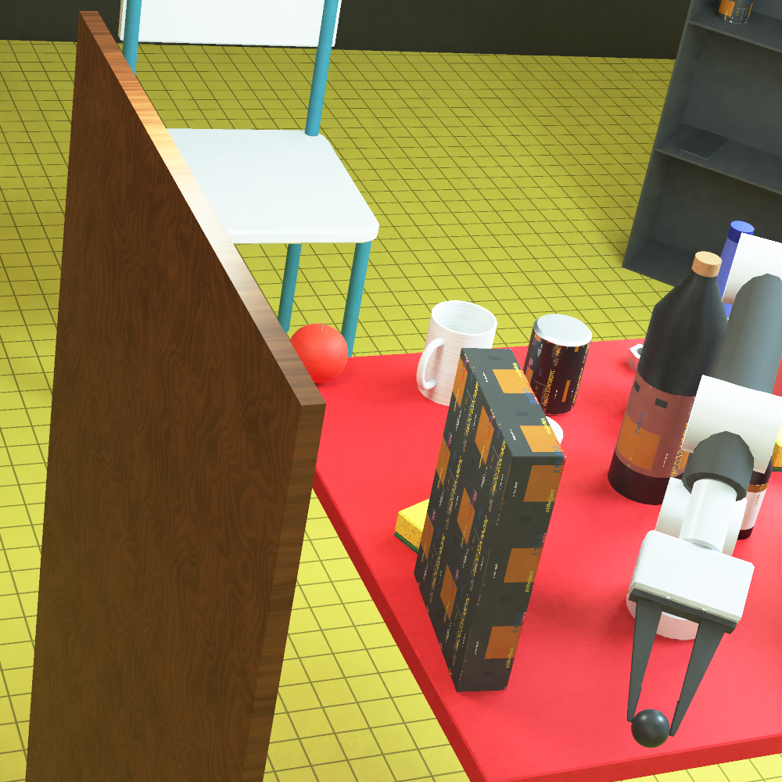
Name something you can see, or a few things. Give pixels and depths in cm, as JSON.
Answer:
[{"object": "bottle", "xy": [669, 384], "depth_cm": 204.0}, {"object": "box", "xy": [487, 518], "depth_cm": 170.7}]

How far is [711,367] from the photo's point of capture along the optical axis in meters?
2.038

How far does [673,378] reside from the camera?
2035 mm

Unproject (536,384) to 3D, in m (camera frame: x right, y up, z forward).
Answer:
(0.181, 0.008, 2.237)

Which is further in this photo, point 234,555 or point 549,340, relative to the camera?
point 549,340

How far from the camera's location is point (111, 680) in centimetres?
199.2

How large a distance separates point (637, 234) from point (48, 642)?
7.762 ft

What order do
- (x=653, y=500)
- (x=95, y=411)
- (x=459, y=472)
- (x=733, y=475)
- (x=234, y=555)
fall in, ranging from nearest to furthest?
(x=234, y=555) < (x=733, y=475) < (x=459, y=472) < (x=95, y=411) < (x=653, y=500)

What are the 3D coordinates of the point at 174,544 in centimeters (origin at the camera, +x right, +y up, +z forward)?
(-20.5, -14.6, 170.7)

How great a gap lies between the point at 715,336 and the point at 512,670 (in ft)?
1.496

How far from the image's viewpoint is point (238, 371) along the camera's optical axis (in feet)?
4.877

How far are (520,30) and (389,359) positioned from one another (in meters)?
3.223

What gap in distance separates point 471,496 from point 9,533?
154.9cm

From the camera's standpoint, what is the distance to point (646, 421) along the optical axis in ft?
6.806

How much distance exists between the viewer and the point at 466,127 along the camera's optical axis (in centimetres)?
487.1

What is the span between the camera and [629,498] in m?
2.130

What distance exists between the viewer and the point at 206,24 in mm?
3385

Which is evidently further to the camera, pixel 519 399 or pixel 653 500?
pixel 653 500
